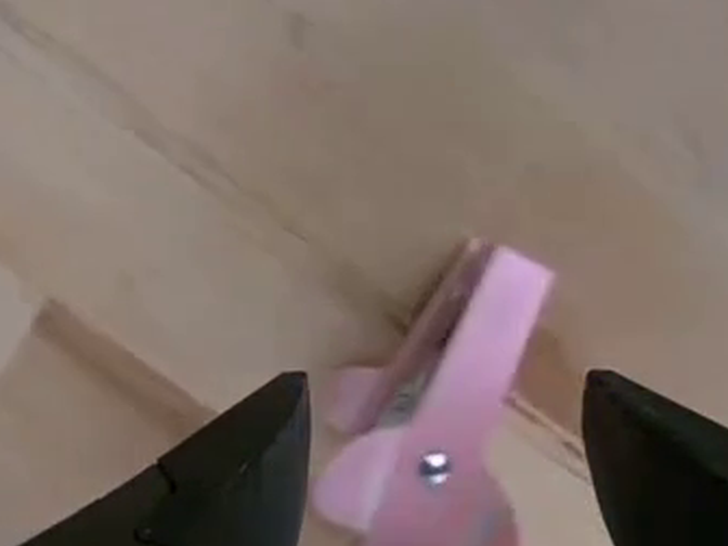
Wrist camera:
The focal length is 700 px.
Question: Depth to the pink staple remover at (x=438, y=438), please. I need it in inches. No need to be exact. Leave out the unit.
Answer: 4

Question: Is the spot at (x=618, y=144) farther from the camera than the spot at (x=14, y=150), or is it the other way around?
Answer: spot at (x=14, y=150)

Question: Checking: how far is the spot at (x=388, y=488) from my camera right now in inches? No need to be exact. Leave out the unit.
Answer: 4

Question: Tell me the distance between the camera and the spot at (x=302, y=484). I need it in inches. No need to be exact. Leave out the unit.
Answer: 4

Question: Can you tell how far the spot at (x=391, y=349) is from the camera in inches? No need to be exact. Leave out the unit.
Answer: 5

